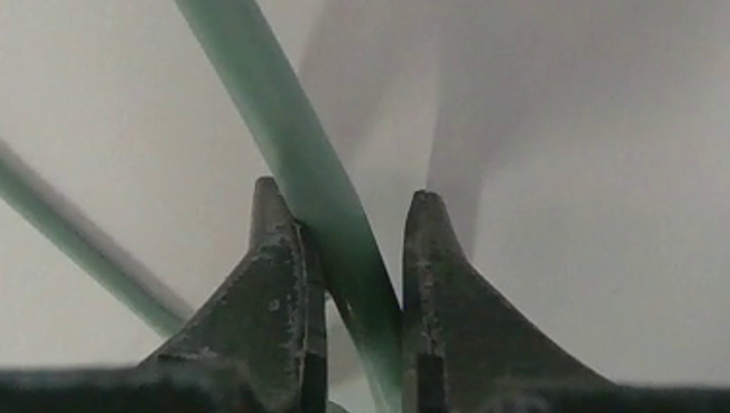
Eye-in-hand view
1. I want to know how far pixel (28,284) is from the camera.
Around 18 centimetres.
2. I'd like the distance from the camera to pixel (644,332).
Around 15 centimetres.
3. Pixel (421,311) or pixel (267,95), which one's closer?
Pixel (421,311).
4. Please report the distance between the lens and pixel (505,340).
Around 8 centimetres.
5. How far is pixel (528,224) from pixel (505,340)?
Around 7 centimetres.
